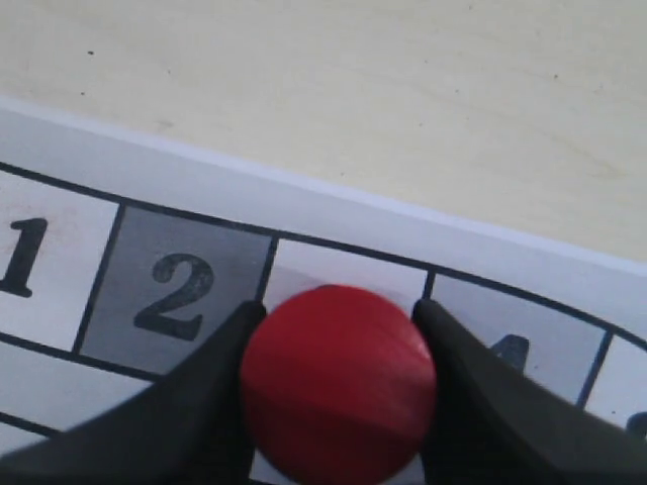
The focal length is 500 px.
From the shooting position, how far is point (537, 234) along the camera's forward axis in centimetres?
14.0

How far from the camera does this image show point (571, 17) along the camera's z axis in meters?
0.151

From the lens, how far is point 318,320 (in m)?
0.096

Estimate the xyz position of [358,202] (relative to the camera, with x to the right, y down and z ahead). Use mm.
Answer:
(10, -6, 144)

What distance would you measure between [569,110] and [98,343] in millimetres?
150

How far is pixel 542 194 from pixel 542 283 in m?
0.025

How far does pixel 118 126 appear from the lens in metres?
0.150

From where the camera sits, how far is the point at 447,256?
5.52 inches

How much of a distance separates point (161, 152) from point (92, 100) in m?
0.027

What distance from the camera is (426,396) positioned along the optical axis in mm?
91

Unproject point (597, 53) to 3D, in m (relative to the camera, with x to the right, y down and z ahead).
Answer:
(0.081, -0.050, 0.149)

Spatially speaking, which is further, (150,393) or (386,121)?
(386,121)

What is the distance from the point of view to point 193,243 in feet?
0.473

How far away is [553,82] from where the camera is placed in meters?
0.148

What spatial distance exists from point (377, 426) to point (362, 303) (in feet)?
0.073

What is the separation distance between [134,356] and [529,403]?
0.106m

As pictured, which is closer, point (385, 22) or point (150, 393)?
point (150, 393)

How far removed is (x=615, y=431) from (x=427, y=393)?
0.032 meters

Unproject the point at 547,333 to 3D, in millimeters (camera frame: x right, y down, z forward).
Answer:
(61, 30, 136)

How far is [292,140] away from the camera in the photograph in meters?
0.148
